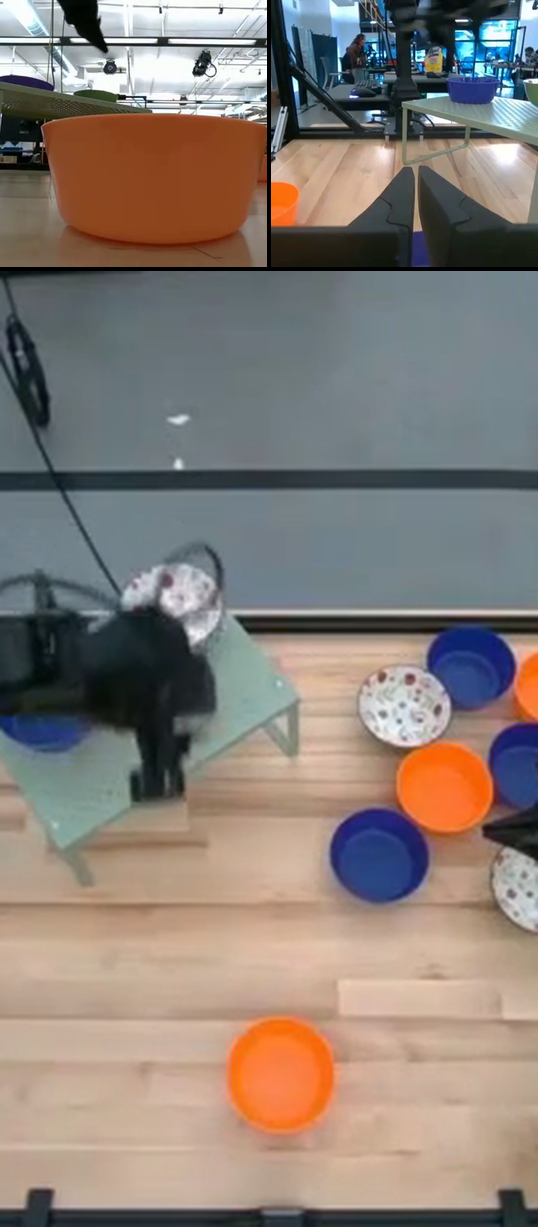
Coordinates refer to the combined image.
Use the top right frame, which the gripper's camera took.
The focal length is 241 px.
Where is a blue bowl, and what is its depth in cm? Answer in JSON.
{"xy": [472, 90], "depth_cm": 50.9}
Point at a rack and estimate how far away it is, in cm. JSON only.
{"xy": [514, 118], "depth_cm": 38.8}
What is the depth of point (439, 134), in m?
0.746
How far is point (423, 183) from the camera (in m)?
0.089
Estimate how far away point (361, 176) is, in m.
0.527
